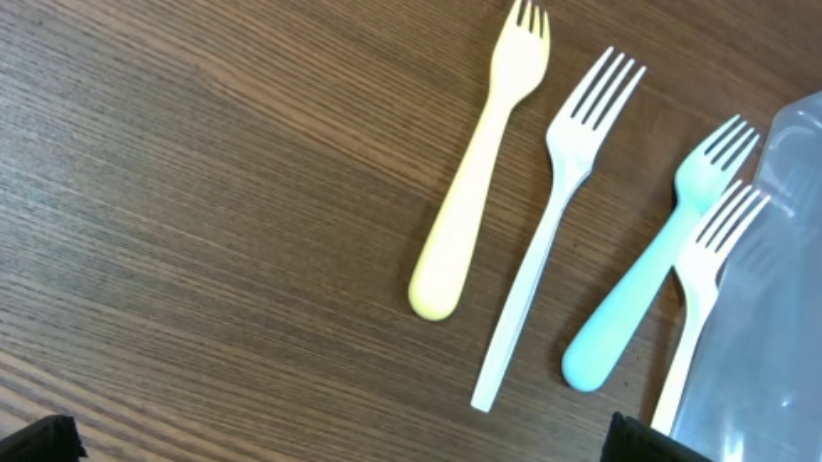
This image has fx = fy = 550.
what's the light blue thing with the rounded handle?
it's a fork.
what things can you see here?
there's a yellow fork, a light blue fork, two white forks and a clear plastic container on a brown wood-grain surface.
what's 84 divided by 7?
it's 12
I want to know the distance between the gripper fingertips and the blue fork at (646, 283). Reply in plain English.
The blue fork at (646, 283) is located 20.8 centimeters from the end effector's fingertips.
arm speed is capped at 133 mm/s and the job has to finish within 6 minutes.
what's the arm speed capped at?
133 mm/s
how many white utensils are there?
there are two white utensils.
